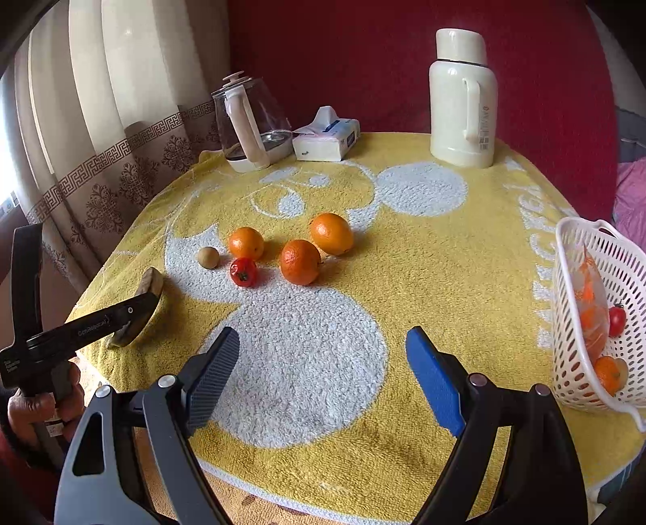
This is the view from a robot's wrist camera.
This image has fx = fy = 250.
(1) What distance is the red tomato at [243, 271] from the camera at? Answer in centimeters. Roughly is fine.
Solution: 22 cm.
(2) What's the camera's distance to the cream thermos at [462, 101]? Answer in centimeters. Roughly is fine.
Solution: 27 cm.
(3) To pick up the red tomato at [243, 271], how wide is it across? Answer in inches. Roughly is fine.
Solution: 1 in.
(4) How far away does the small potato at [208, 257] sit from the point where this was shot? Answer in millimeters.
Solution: 257 mm.
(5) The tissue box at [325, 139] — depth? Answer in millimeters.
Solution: 390 mm.
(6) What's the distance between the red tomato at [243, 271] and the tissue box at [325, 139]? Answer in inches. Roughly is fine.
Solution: 11 in.
